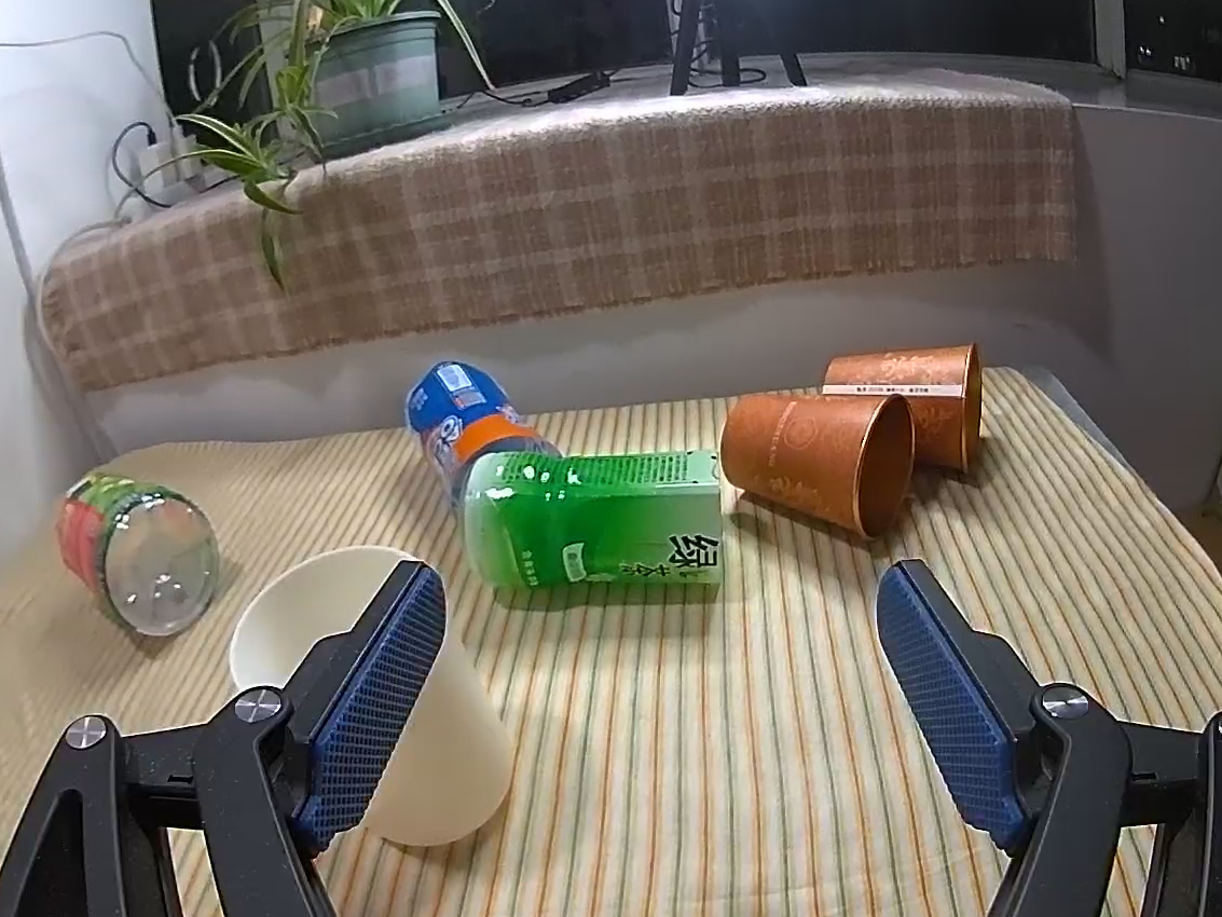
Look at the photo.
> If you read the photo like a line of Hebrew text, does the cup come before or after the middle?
Before
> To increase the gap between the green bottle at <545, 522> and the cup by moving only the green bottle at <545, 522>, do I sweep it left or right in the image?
Left
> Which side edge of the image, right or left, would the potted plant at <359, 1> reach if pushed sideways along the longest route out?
Right
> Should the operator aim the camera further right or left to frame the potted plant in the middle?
Left
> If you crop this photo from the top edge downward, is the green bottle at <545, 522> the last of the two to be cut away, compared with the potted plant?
Yes
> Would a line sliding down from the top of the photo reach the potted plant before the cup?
Yes
